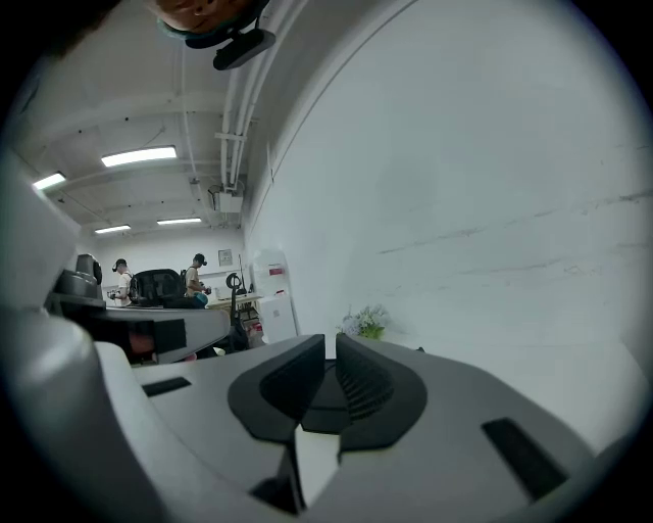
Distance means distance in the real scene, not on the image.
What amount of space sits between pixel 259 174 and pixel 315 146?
5.743 ft

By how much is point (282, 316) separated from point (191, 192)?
3.92 metres

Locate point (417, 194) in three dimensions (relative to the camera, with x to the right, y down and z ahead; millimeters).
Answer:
(268, -192, 400)

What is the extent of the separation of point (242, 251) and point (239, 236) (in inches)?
22.34

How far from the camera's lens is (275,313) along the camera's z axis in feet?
4.34

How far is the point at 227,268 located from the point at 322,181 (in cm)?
520.1

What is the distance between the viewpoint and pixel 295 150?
1053 millimetres

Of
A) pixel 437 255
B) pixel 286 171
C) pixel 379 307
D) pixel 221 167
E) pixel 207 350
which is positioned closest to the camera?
pixel 437 255

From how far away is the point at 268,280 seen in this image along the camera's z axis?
1.38 m

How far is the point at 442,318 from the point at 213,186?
3.94 m

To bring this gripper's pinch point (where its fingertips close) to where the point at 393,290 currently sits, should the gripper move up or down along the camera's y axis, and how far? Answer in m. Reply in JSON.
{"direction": "down", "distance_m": 0.058}

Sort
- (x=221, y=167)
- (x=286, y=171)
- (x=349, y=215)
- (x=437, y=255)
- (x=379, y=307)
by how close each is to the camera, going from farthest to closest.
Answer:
(x=221, y=167)
(x=286, y=171)
(x=349, y=215)
(x=379, y=307)
(x=437, y=255)

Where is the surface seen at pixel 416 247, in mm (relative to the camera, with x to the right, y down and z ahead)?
(270, -34, 427)

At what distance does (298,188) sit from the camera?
1.06m

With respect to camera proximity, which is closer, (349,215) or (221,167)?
(349,215)

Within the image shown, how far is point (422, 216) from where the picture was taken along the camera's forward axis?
0.40 meters

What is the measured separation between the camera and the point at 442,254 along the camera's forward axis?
1.197 ft

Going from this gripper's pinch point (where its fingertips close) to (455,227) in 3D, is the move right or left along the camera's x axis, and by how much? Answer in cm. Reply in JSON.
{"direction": "right", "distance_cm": 33.8}

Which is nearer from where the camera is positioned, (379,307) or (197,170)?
(379,307)

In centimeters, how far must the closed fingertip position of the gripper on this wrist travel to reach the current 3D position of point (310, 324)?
112.5

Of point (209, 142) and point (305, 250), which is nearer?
point (305, 250)

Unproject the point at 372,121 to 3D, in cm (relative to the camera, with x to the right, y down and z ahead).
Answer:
(17.8, -54.1, 47.1)

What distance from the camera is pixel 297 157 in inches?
40.55

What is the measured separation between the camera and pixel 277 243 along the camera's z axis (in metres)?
1.63

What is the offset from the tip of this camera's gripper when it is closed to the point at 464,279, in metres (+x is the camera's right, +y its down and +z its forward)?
(0.361, 0.000, 0.211)

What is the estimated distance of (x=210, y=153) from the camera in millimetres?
2128

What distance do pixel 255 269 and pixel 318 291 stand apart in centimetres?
75.6
